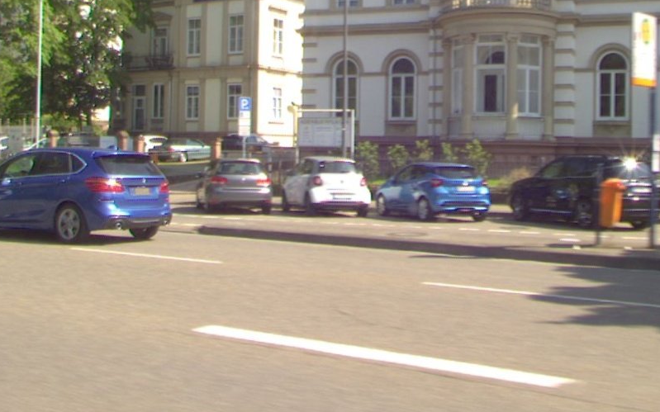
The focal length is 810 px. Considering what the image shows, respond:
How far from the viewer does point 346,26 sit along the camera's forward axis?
33.2m

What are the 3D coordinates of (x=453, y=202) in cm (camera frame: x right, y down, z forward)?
(302, -9, 1961)

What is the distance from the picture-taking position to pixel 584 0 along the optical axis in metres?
29.3

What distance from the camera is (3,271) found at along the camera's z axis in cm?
996

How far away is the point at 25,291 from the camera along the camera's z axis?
27.8 feet

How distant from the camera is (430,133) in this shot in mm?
31110

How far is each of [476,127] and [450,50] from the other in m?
3.31

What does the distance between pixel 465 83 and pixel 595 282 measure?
1970cm

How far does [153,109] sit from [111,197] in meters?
44.6

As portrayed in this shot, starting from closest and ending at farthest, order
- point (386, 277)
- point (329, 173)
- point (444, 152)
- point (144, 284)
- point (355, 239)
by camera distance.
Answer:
1. point (144, 284)
2. point (386, 277)
3. point (355, 239)
4. point (329, 173)
5. point (444, 152)

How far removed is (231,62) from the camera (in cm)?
5225

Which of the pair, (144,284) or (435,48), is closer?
(144,284)

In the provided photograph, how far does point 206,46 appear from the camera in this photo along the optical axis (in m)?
53.1

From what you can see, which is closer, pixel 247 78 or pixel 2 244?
pixel 2 244

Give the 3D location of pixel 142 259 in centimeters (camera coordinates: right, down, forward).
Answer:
(-255, 68, 1143)

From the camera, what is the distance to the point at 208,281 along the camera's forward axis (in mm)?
9316

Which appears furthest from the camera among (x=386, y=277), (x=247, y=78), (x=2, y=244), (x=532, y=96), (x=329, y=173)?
(x=247, y=78)

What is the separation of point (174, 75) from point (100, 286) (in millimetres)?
47832

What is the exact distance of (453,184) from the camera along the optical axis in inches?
773

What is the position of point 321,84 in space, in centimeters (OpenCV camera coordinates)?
(-32, -490, 3374)

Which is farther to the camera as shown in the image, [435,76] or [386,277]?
[435,76]

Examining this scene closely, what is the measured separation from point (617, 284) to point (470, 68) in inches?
779

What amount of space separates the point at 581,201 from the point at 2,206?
12259mm
